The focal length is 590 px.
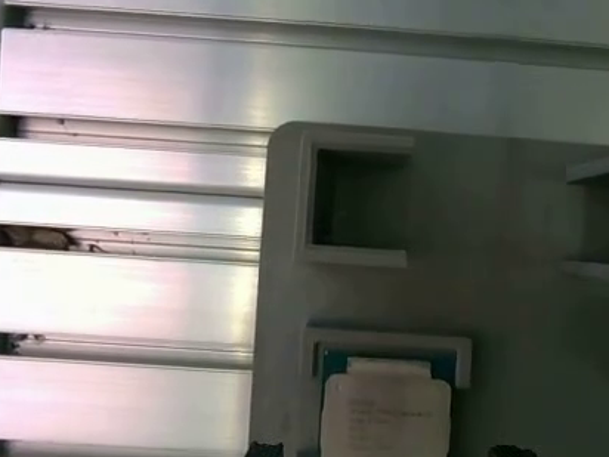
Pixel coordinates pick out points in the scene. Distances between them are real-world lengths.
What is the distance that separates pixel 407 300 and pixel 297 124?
74 millimetres

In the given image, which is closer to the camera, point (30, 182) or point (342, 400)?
point (342, 400)

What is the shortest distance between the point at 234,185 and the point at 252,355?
0.205 ft

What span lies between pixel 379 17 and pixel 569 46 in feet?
0.234

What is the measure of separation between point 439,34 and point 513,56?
0.029 meters

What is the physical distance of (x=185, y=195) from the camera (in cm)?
21.8

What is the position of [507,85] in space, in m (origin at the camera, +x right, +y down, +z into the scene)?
(0.074, -0.053, 0.209)

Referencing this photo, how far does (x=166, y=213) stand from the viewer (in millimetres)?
218

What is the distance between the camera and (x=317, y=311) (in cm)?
20.8

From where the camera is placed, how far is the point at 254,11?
0.215 m

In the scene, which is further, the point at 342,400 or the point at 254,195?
the point at 254,195

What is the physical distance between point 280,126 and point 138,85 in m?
0.054

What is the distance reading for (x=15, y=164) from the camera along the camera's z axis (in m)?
0.221

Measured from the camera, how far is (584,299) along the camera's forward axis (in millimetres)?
203

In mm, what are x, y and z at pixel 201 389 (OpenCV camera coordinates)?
(-37, 59, 217)

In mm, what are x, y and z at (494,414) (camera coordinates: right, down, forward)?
(69, 67, 205)

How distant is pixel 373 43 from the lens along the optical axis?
214 millimetres

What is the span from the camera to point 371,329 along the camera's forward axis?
20.7 cm

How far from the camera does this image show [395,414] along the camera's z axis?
19.2cm

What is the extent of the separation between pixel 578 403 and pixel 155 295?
0.522 feet
